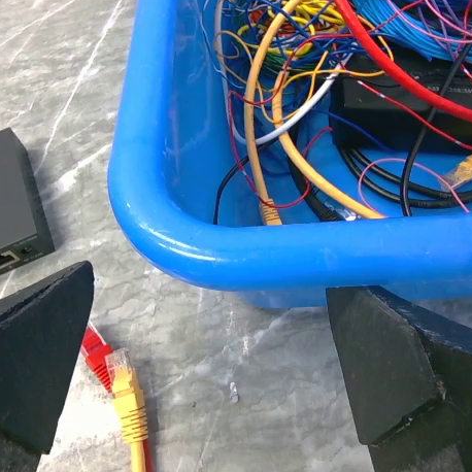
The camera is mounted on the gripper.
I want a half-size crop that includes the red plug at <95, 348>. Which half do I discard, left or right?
right
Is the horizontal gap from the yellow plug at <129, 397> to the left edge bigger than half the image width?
no
